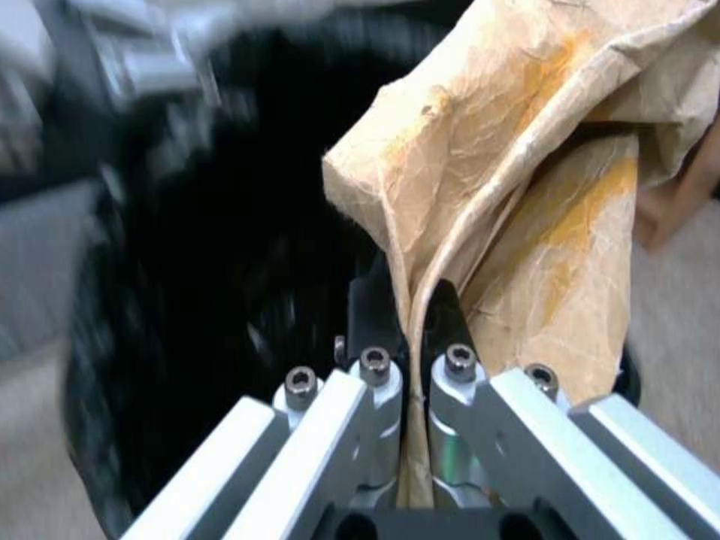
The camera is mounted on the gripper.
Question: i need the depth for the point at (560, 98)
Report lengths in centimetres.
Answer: 12.7 cm

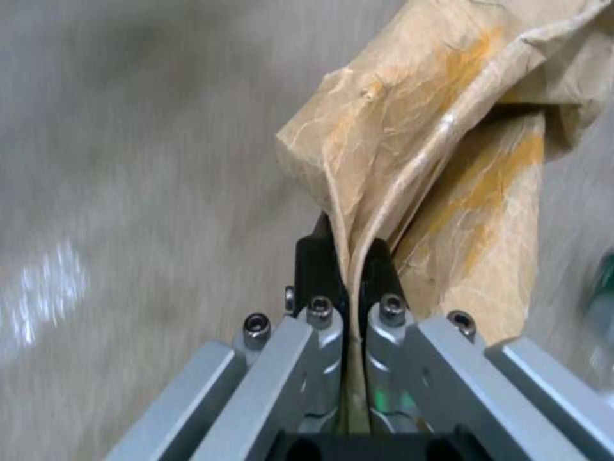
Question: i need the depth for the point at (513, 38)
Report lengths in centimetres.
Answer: 13.4 cm

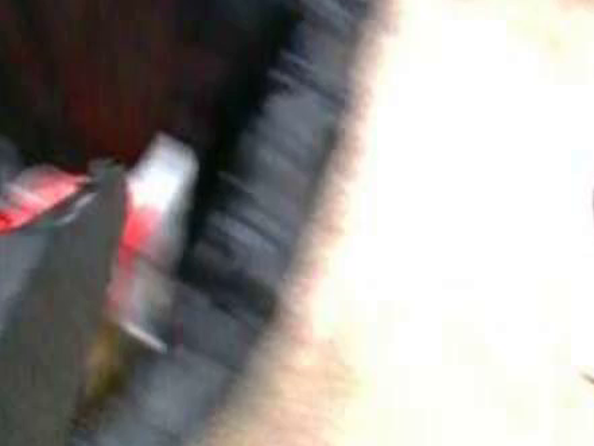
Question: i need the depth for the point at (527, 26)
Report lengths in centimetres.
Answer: 74.9 cm

